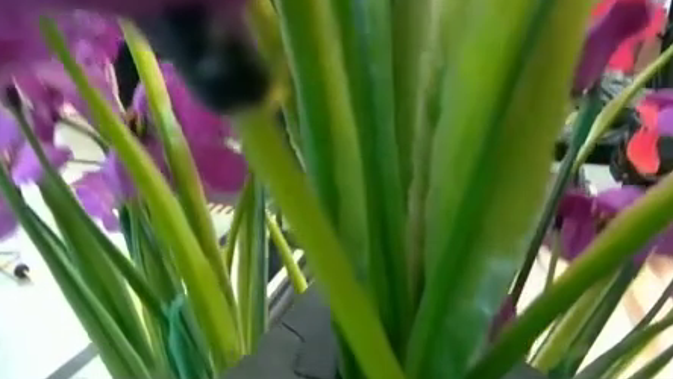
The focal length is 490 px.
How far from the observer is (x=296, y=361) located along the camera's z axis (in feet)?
0.20

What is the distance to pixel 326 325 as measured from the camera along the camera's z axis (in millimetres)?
73

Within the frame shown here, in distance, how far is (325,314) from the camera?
77 mm

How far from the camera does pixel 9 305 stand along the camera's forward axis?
1.95 metres

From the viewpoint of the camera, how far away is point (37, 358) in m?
1.65

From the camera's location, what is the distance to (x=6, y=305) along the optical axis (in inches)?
76.70

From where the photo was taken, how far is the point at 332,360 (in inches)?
2.48

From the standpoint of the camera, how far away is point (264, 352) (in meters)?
0.07

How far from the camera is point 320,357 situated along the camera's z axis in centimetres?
6.4
